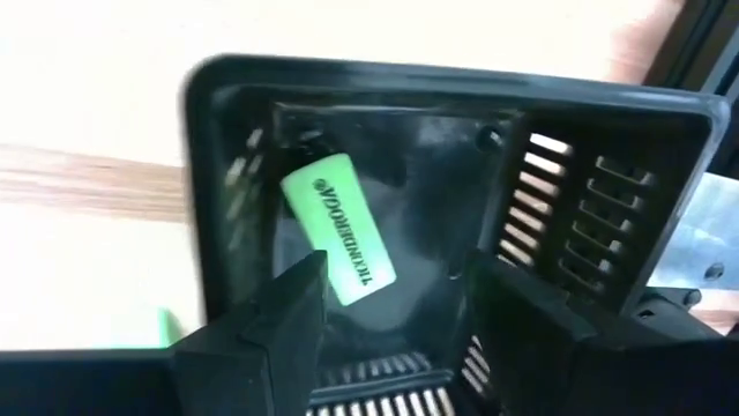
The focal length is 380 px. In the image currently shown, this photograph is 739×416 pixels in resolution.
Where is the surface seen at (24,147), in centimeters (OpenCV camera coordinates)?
(-8.7, -1.5, 9.5)

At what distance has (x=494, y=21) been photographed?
0.368 feet

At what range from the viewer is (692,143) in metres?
0.088

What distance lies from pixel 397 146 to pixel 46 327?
0.123m

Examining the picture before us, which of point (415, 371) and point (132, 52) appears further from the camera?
point (415, 371)

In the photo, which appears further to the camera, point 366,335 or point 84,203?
point 366,335

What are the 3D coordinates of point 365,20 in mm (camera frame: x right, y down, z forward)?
(-1, -51, 103)

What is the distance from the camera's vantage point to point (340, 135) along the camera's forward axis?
0.359ft

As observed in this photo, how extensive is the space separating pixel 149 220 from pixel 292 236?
1.65 inches

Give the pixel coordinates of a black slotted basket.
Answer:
[577,184]

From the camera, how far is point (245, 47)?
98mm

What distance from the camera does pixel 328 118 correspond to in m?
0.106

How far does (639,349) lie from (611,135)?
7.7 cm

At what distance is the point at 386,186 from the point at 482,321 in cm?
5.1

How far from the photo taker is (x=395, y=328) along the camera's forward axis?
15.0 cm

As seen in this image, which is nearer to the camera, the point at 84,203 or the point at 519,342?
the point at 519,342

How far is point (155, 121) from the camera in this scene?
0.328 ft

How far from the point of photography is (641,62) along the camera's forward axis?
13.2 centimetres
